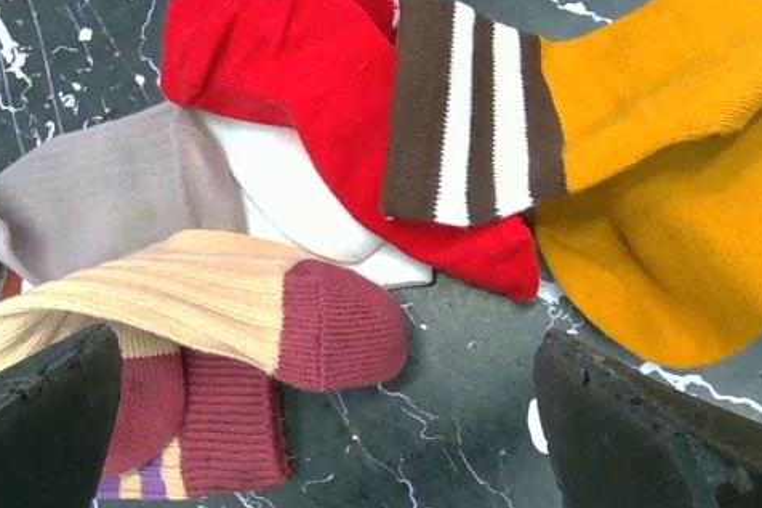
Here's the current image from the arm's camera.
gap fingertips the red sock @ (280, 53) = 4.3 in
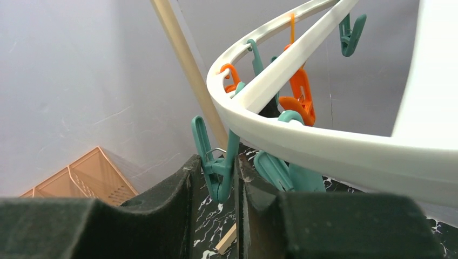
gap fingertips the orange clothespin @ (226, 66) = 3.0 in
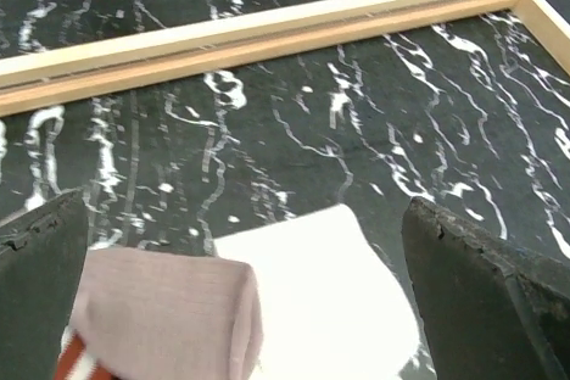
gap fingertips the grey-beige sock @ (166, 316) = 6.5 in
